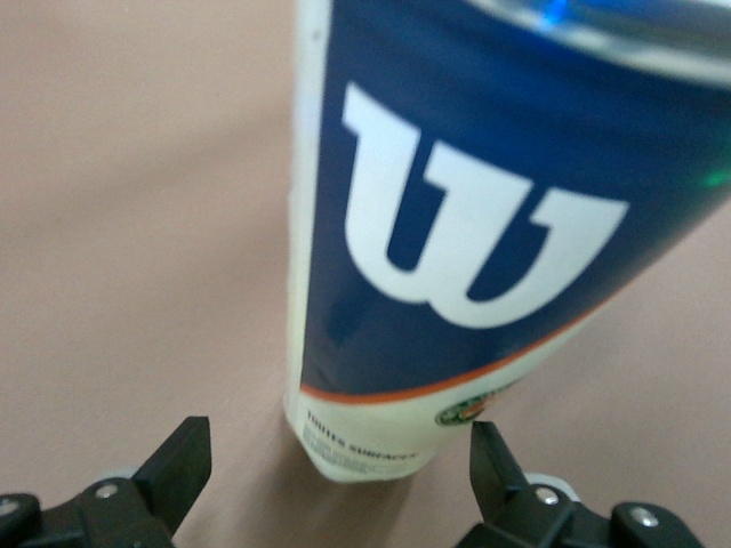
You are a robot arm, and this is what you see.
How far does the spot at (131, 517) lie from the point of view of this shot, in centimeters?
9.0 centimeters
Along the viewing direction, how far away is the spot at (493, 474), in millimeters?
119 millimeters
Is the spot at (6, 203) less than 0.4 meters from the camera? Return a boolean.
true
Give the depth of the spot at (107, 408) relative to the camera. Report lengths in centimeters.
20.1 centimeters
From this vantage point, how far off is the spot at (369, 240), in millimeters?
82 millimeters
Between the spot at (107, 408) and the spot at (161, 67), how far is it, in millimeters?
265 millimeters
